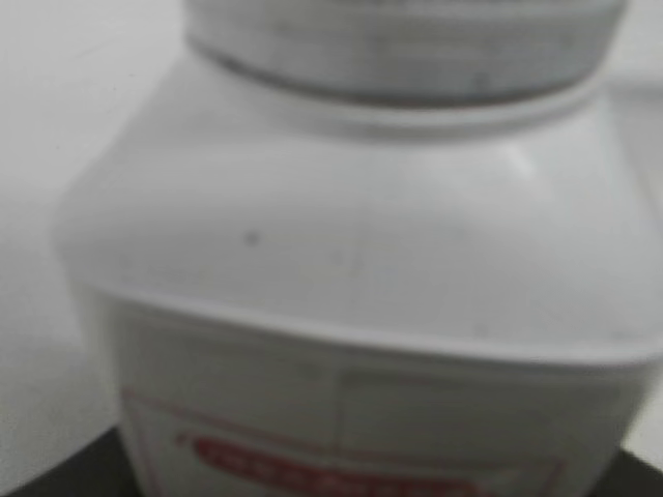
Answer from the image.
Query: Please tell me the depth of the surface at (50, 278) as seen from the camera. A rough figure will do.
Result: 166 mm
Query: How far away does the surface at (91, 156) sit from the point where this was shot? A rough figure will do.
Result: 215 mm
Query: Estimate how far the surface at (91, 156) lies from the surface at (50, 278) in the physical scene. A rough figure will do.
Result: 68 mm
